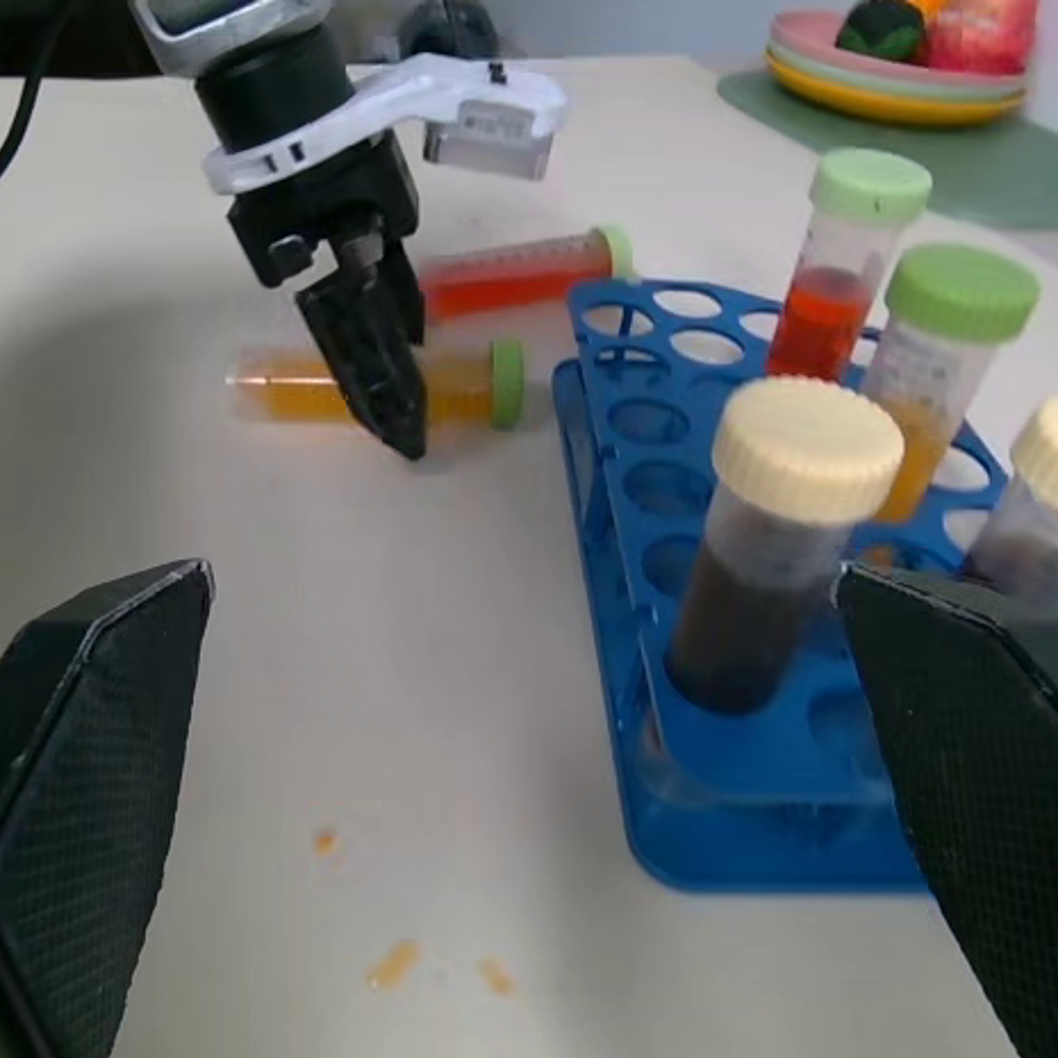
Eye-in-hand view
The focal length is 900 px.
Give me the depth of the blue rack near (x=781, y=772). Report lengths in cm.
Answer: 19.2cm, roughly.
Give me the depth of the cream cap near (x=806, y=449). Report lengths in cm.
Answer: 16.1cm, roughly.
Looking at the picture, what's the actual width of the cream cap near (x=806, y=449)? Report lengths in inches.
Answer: I'd say 1.3in.
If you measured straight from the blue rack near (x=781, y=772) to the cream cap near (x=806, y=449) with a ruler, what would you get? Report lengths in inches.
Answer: About 2.9in apart.
